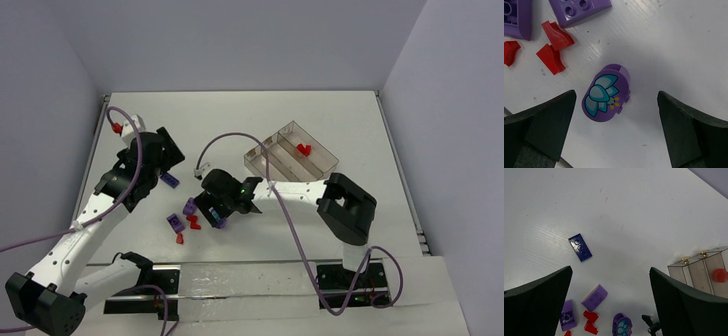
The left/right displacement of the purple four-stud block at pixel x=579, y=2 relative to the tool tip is 35 mm to the left.
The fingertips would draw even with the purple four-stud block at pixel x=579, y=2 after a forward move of 63 mm.
